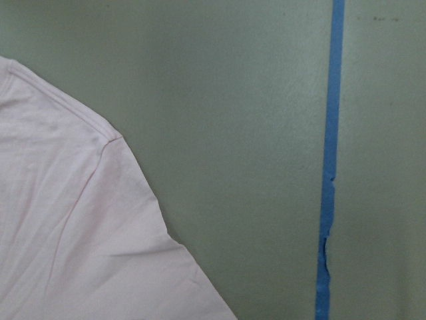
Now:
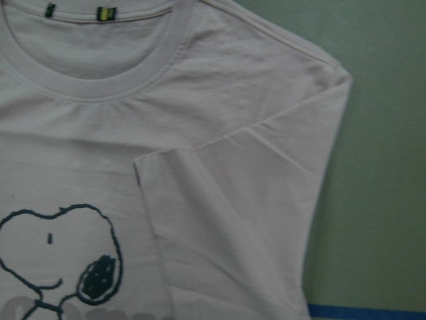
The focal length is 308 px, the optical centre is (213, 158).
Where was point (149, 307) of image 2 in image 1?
out of view
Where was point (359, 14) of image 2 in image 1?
[145, 92]
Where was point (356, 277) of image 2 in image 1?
out of view
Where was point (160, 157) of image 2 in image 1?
out of view
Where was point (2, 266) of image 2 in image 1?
out of view
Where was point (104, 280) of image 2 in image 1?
out of view
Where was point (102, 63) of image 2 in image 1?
out of view
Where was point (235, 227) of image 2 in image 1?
out of view
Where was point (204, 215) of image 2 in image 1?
out of view
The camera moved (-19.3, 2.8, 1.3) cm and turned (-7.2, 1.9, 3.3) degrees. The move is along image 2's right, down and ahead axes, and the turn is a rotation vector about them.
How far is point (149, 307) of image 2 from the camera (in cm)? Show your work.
Match in image 1: out of view, so can't triangulate
Depth by eye ≈ 24.1 cm
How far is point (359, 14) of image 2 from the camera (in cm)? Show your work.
Match in image 1: (145, 92)
Lens distortion: small
Without the rotation = (145, 92) rotated by (7.2, -1.9, -3.3) degrees = (127, 54)
Parallax in x = 127 − 359 = -232 px
Pixels from centre = 127 − 213 = -86 px
Depth = (focal length × move right − pixels from centre × move ahead) ÷ parallax = (308 × (-19.3) − (-86) × 1.3) ÷ (-232) = (-5944.4 − (-111.8)) ÷ (-232) = -5832.6 ÷ (-232) = 25.1 cm
